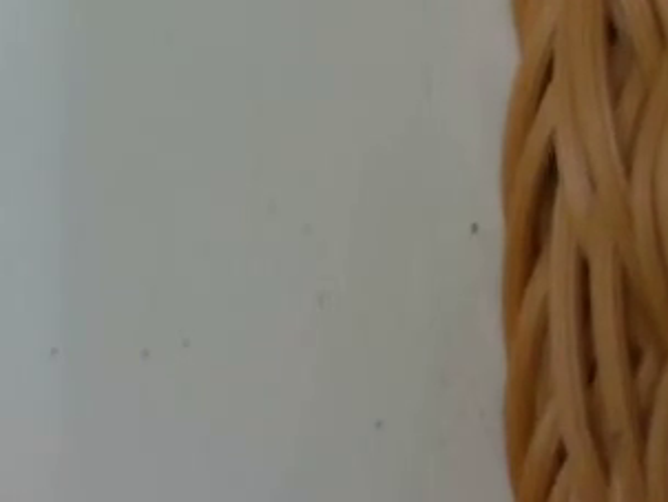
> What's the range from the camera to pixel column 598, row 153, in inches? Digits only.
4.8
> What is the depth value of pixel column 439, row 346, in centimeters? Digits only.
13.3
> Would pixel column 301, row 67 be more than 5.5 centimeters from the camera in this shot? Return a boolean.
true
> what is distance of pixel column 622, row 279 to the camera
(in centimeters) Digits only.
12.0
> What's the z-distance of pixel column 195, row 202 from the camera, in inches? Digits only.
4.8
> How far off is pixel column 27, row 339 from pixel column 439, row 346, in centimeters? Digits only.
4.1
